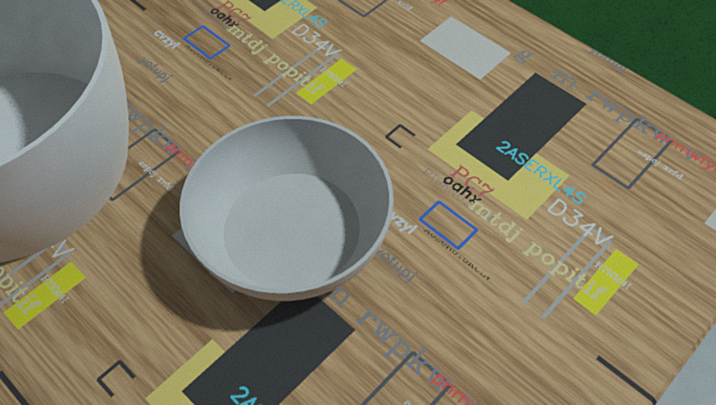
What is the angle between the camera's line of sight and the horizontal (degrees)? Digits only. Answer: 56
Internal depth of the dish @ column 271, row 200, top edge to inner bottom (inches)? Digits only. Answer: 1
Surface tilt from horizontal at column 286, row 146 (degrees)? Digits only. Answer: 60
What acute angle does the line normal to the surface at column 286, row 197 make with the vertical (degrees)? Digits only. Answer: 0
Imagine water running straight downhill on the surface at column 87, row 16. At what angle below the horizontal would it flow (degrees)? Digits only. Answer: 86
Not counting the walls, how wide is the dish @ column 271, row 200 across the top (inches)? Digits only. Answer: 4
